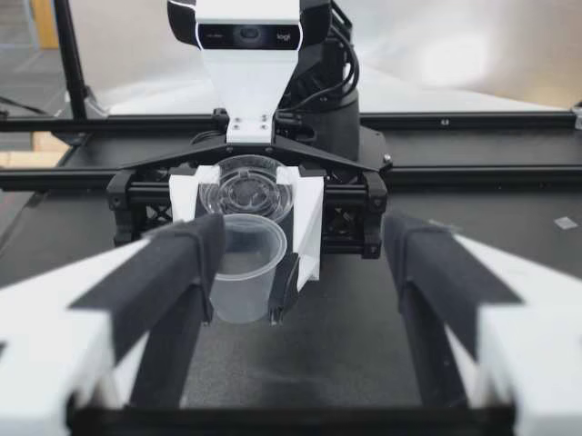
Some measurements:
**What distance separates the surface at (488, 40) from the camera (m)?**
0.902

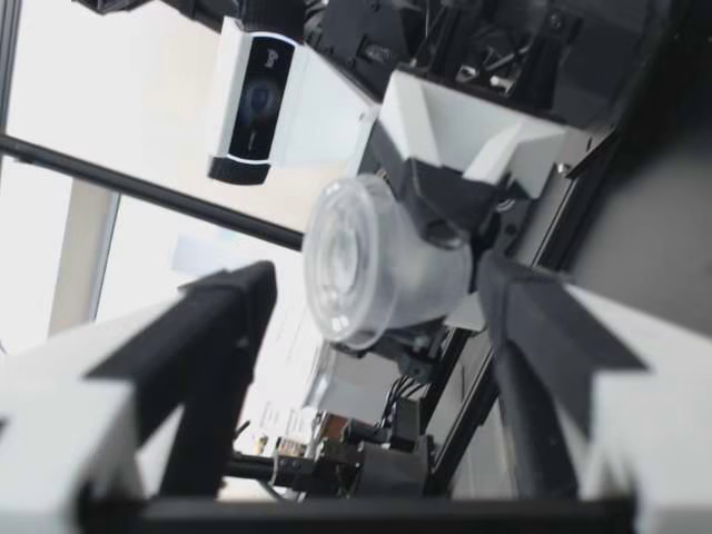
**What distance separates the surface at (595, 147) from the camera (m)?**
0.577

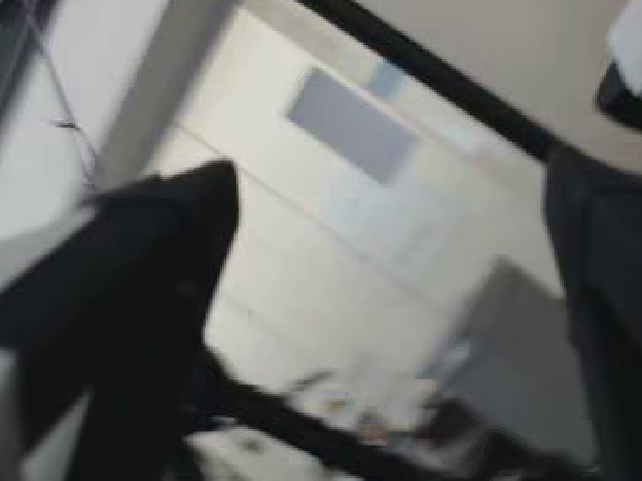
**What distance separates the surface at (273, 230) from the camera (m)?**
3.243

